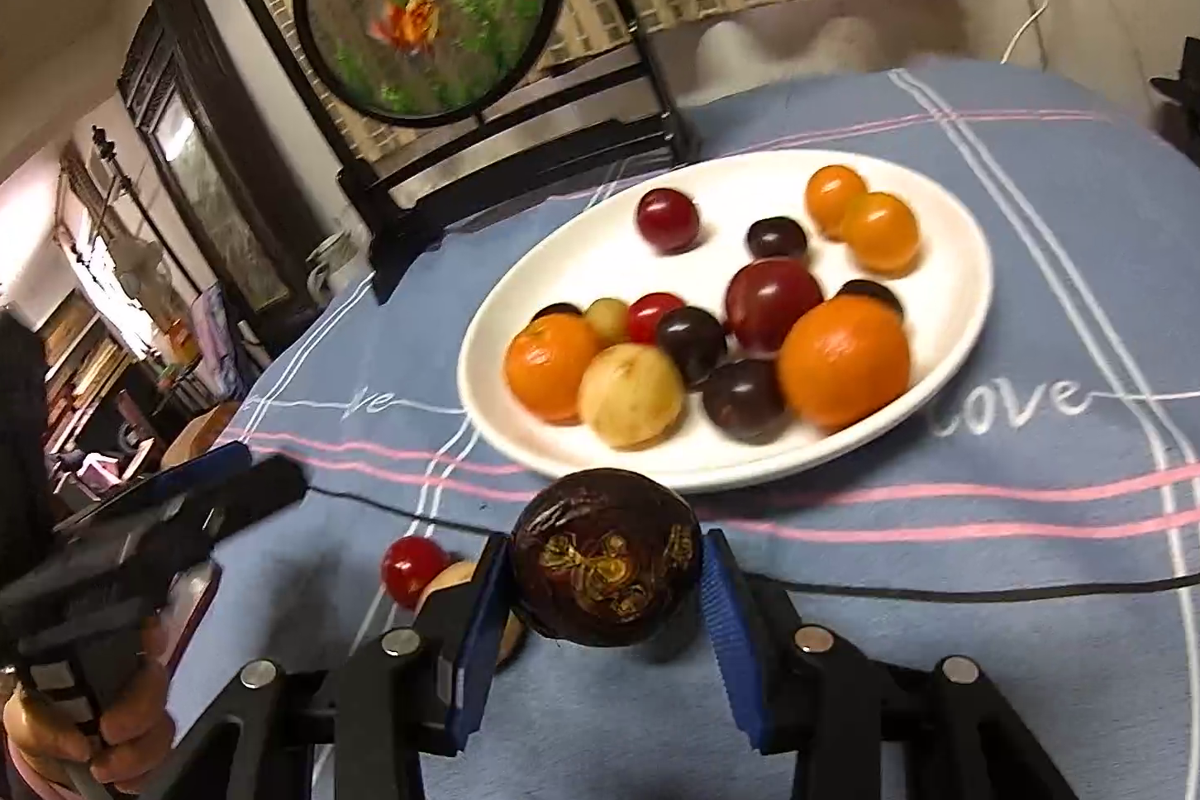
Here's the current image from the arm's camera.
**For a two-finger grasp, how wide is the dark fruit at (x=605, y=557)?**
about 0.044 meters

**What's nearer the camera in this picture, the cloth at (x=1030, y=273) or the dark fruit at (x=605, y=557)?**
the dark fruit

